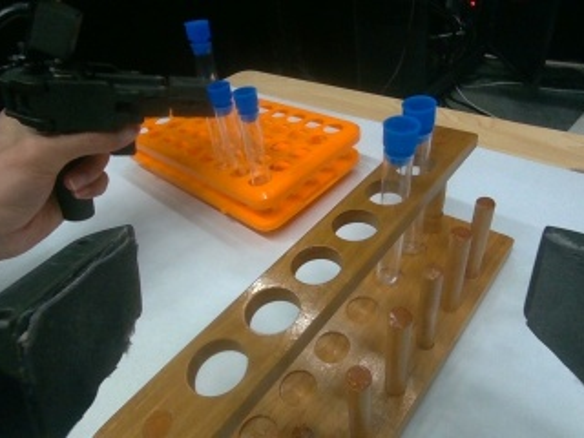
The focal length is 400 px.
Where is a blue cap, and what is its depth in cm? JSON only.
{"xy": [400, 125], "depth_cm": 18.3}
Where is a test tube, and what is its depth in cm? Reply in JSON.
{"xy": [245, 95], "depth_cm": 25.3}
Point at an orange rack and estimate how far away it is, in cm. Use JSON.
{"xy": [312, 156], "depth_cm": 31.6}
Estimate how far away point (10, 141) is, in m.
0.250
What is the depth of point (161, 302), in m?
0.288
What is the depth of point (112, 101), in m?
0.247
